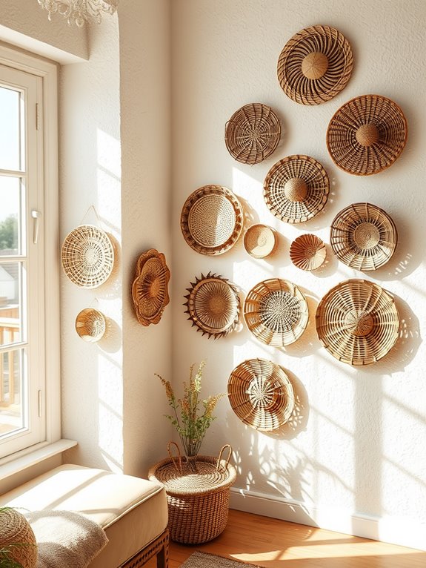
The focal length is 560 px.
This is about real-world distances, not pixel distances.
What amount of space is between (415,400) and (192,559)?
1264mm

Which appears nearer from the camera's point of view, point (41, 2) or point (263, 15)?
point (41, 2)

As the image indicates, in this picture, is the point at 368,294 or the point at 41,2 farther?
the point at 368,294

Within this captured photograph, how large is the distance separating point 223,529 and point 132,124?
203 centimetres

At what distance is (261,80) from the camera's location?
2.87 m

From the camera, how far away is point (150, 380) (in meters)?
2.96

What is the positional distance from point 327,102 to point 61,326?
67.9 inches

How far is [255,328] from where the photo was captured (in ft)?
9.63

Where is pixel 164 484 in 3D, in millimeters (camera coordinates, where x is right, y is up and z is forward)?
(-233, -953, 2670)

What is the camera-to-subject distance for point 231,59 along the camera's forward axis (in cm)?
293

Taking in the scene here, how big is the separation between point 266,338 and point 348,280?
0.52m

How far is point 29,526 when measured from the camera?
1670 millimetres

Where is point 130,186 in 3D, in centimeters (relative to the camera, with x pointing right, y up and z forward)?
(-41, 48, 275)

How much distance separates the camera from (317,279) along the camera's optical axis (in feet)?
9.18

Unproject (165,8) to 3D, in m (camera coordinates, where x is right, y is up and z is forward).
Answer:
(-0.26, 1.48, 3.03)

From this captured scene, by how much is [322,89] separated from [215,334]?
53.4 inches

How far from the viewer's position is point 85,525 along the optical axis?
1.98 metres

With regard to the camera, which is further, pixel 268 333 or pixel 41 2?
pixel 268 333

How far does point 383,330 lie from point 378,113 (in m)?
1.00

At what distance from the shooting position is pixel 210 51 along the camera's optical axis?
9.81ft

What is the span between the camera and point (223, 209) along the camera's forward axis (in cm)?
298
